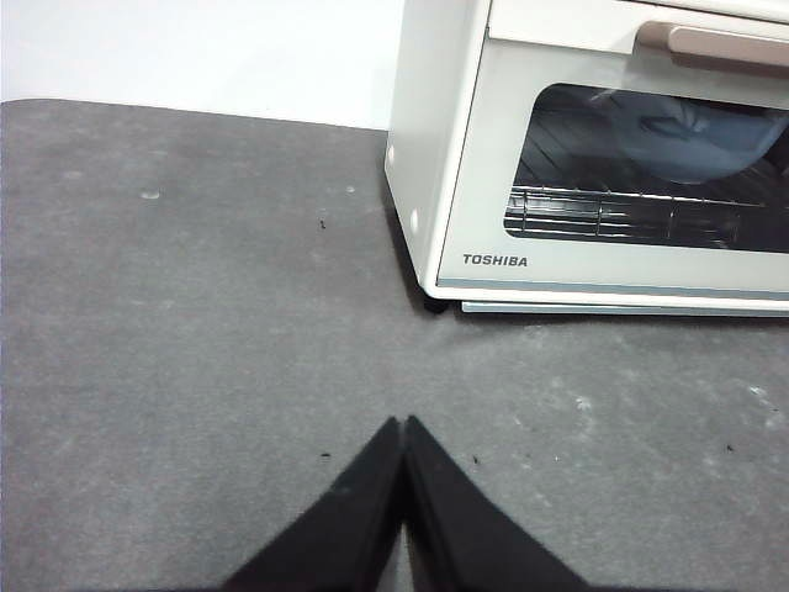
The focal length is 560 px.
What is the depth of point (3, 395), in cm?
27.0
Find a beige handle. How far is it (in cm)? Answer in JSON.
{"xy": [708, 48], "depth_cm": 25.4}
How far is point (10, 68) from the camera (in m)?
0.621
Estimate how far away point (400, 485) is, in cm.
10.7
